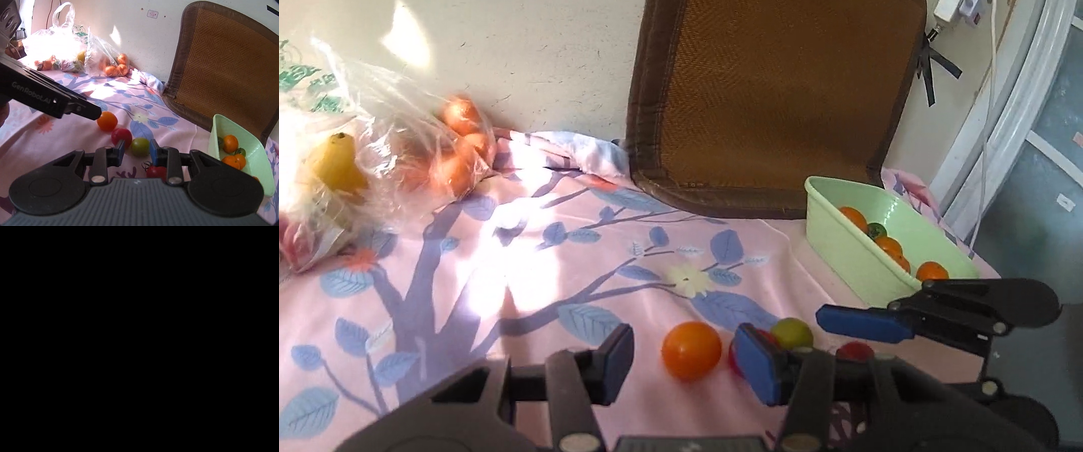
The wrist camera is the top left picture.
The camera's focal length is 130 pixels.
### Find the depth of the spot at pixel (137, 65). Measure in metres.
I'd estimate 0.400 metres.

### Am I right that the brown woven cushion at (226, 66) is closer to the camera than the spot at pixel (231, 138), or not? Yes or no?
No

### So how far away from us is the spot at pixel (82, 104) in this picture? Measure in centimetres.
Maybe 11.6 centimetres.

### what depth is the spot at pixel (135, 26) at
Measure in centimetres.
That's 33.6 centimetres.

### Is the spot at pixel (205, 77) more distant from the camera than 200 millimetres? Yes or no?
Yes

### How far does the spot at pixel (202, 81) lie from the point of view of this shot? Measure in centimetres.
The depth is 31.0 centimetres.

